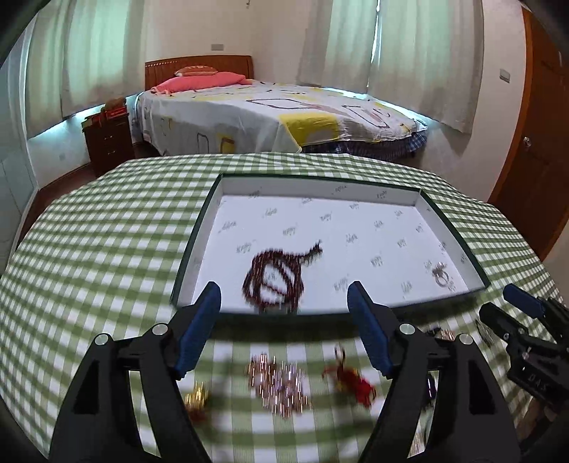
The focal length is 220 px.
> How much distance separates the camera from the bed at [270, 118], in metres? Roughly is fine. Format: JSON
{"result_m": 0.50}
> Which of the two, the surface at [259, 196] or the surface at [240, 217], is further from the camera? Format: JSON
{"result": "surface at [259, 196]"}
> Distance of the surface at [322, 333] from the lens, in metres? Roughly is fine. Format: JSON
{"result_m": 0.17}
> Tell me the distance between the surface at [191, 274] and the bed at [270, 118]. Use metres. Roughly is fine. Format: JSON
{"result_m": 0.45}
